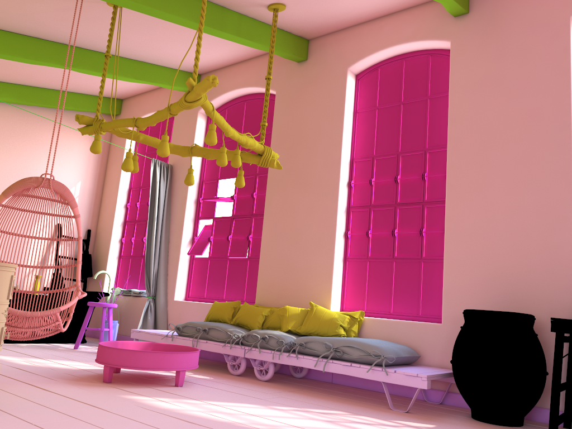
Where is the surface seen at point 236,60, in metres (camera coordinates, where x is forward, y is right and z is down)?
(6.98, -0.70, -2.26)

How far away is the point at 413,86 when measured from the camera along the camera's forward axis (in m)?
5.55

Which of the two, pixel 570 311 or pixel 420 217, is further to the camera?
pixel 420 217

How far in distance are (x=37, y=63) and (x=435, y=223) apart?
4.78 m

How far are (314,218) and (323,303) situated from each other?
3.22ft

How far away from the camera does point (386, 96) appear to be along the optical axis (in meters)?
5.74

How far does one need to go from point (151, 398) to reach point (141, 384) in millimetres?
601

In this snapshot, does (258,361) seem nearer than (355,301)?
Yes

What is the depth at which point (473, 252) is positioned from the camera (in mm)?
4575

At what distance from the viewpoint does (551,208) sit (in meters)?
4.25

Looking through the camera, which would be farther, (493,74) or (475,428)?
(493,74)

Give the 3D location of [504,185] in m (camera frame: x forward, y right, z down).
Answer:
(4.52, 2.00, -0.31)

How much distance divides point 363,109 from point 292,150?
0.99 metres

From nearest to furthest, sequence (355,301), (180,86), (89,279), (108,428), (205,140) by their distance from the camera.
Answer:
(108,428) < (205,140) < (355,301) < (180,86) < (89,279)

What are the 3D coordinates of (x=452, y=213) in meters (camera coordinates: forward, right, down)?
(4.77, 1.60, -0.06)

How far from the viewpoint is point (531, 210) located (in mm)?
4343

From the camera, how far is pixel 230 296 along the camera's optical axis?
661 cm

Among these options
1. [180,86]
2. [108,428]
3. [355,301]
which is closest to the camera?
[108,428]

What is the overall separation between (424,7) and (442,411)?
4124 mm

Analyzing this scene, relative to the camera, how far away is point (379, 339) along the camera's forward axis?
16.3 ft

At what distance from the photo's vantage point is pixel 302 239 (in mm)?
5801

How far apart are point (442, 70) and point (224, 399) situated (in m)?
4.02

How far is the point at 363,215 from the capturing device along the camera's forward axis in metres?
5.61
